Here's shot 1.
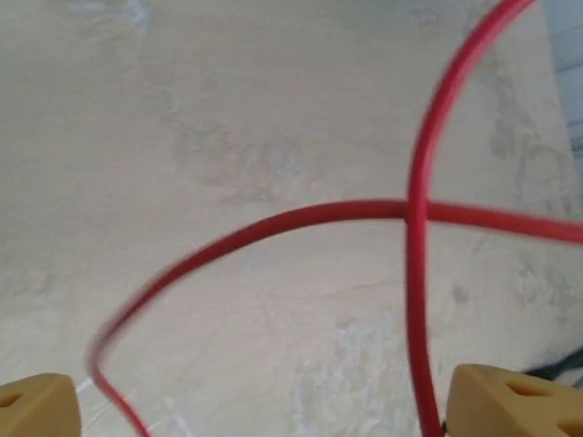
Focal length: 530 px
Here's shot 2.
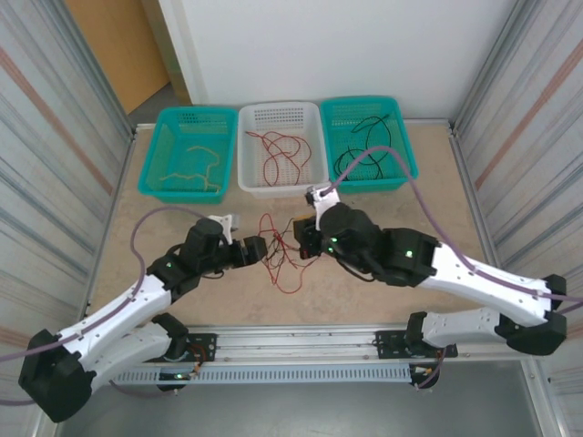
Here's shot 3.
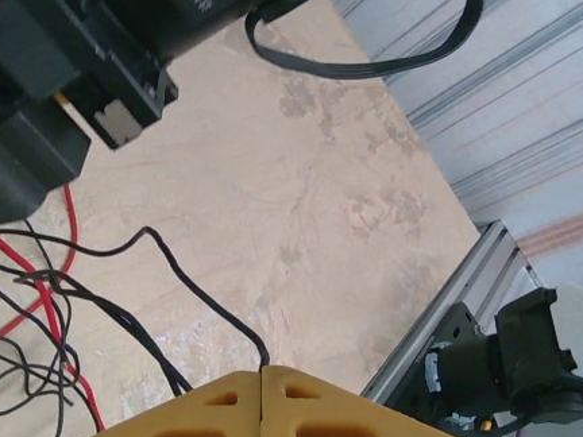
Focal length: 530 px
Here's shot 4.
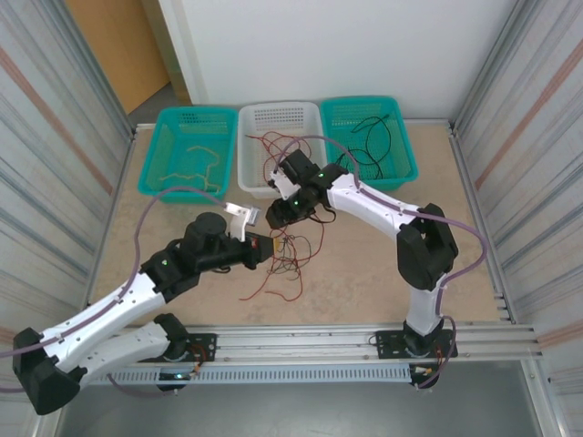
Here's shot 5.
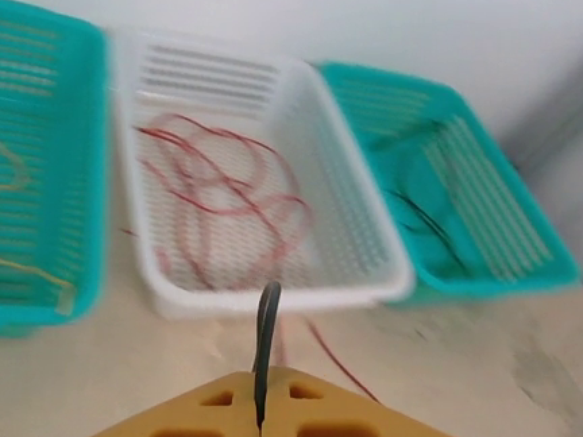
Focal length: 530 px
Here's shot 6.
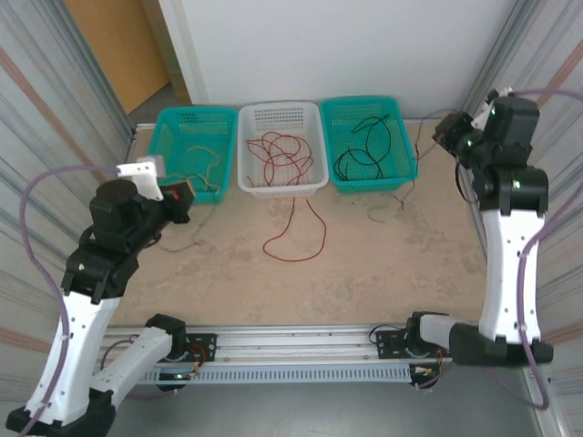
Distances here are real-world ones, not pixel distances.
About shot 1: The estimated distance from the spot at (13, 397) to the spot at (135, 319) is 0.142 metres.
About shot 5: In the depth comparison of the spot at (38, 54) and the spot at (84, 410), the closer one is the spot at (84, 410).
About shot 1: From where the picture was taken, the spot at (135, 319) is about 0.218 metres away.
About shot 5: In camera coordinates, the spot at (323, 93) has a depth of 0.646 metres.
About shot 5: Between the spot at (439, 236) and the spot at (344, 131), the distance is 0.222 metres.
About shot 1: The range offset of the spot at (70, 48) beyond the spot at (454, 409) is 0.117 metres.
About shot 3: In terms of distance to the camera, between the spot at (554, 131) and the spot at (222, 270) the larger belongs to the spot at (554, 131).
